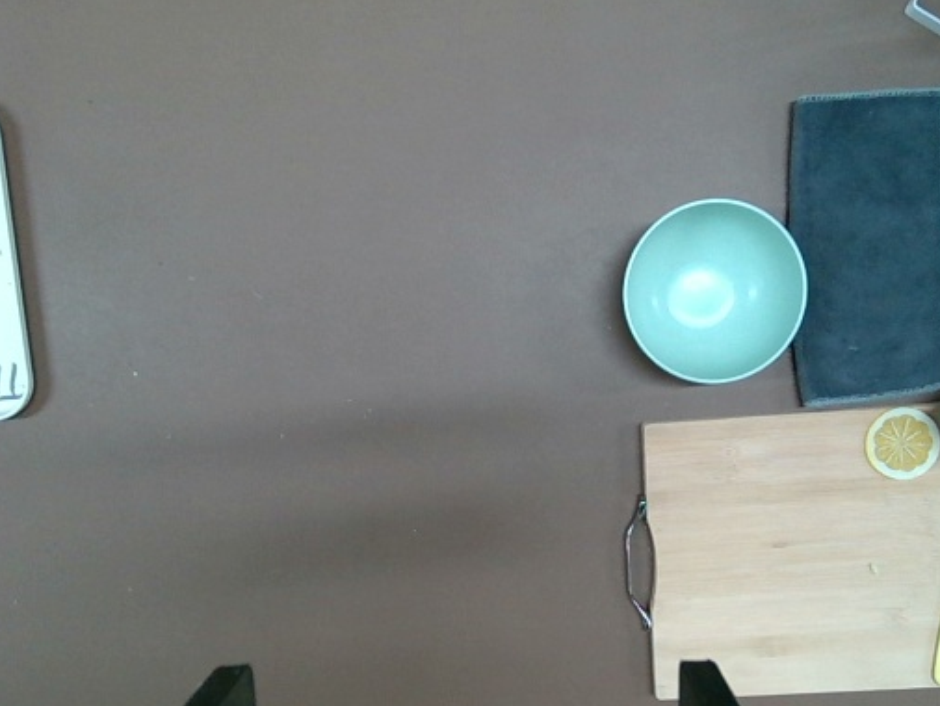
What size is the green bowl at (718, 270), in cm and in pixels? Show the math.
Physical span ~ 13.3 cm
Edge pixels: (714, 199), (714, 381)
Apparent span = 381 - 199 = 182 px
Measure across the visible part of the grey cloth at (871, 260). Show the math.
Physical span ~ 23.8 cm
Edge pixels: (869, 92), (873, 401)
Apparent span = sqrt((873 - 869)**2 + (401 - 92)**2) = 309 px
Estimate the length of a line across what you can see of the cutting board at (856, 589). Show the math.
Physical span ~ 23.7 cm
Edge pixels: (848, 408), (861, 690)
Apparent span = sqrt((861 - 848)**2 + (690 - 408)**2) = 282 px
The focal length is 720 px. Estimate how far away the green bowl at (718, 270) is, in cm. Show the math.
Distance = focal length * physical span / apparent span = 720 * 13.3 / 182 = 52.6 cm
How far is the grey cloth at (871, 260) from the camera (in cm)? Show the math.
Distance = focal length * physical span / apparent span = 720 * 23.8 / 309 = 55.5 cm
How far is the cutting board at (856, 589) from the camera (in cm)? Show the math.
Distance = focal length * physical span / apparent span = 720 * 23.7 / 282 = 60.5 cm
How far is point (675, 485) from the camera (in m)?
0.58
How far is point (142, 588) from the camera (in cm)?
62.4
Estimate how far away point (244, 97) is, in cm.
57.0
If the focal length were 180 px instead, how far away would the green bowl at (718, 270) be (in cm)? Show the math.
Distance = focal length * physical span / apparent span = 180 * 13.3 / 182 = 13.2 cm
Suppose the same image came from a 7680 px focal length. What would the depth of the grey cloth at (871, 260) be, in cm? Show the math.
Distance = focal length * physical span / apparent span = 7680 * 23.8 / 309 = 591.5 cm
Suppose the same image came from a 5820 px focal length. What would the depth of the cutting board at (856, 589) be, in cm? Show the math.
Distance = focal length * physical span / apparent span = 5820 * 23.7 / 282 = 489.1 cm
